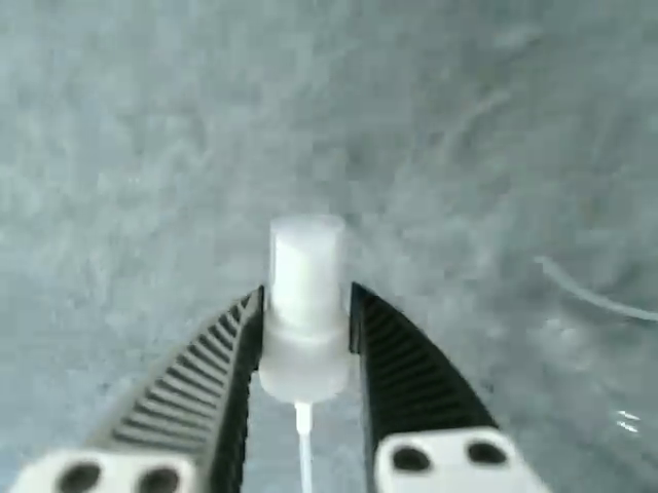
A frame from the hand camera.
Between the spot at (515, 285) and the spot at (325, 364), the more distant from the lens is the spot at (515, 285).
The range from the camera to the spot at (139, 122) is 177 mm.
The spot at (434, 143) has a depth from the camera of 173 mm.
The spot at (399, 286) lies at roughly 184 mm from the camera.
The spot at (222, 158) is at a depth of 178 mm.
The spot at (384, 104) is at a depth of 171 mm.
